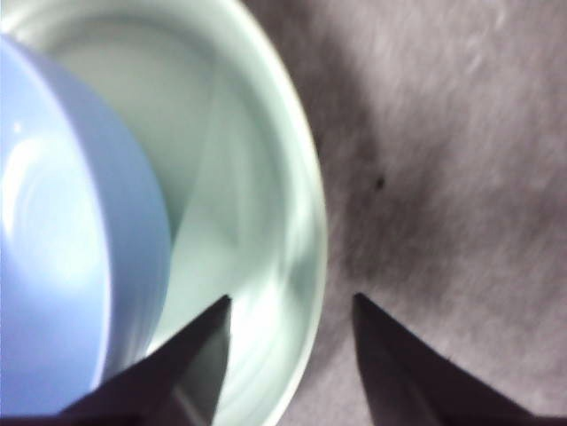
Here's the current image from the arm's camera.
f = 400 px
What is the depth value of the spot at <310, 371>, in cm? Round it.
Around 14 cm
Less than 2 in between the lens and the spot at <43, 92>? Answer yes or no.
No
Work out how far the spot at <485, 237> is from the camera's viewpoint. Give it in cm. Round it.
Around 12 cm
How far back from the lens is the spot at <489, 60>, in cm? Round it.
Around 12 cm
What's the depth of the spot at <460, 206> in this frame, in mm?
Around 122 mm
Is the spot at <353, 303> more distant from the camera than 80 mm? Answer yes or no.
Yes
